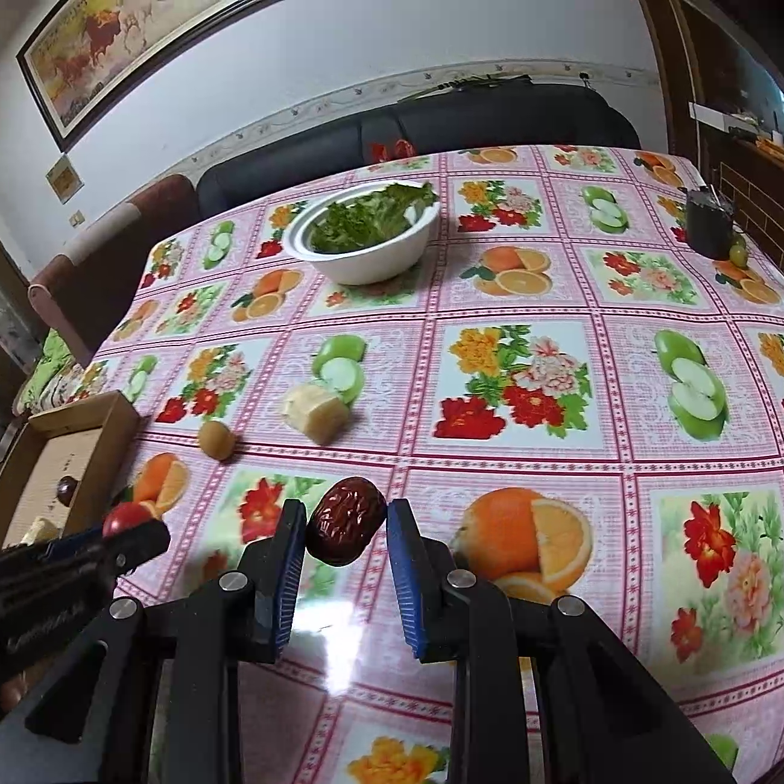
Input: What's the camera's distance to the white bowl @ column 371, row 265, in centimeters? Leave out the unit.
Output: 28.3
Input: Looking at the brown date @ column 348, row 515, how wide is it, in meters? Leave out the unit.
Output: 0.021
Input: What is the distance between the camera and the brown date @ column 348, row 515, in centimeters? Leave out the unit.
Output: 11.4
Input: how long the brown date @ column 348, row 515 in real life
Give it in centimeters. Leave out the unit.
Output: 3.1
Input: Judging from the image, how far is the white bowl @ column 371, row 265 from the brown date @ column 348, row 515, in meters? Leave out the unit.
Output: 0.228
